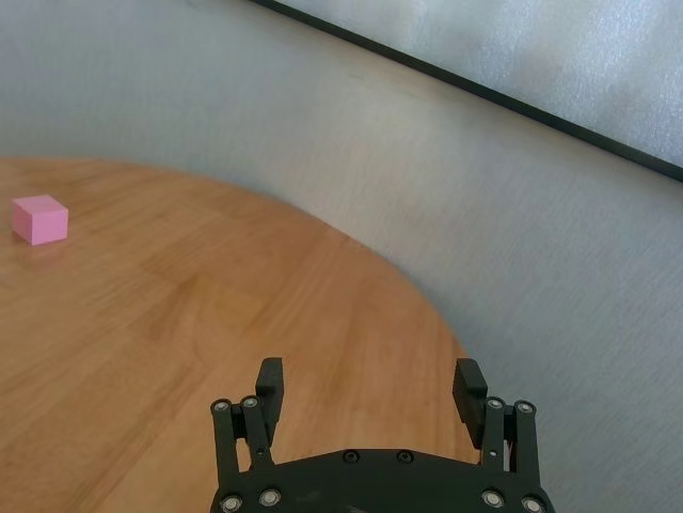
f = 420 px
Input: Which one is farther, camera-wise: the distant pink block at (42, 220) or point (407, 207)?
Output: point (407, 207)
Input: What's the distance from my viewpoint to point (433, 195) in cm?
Output: 54.5
Input: Is point (146, 436) or is point (407, 148) the farther one from the camera?
Output: point (407, 148)
Input: Who's closer to the camera, point (607, 131) or point (113, 302)?
Output: point (113, 302)
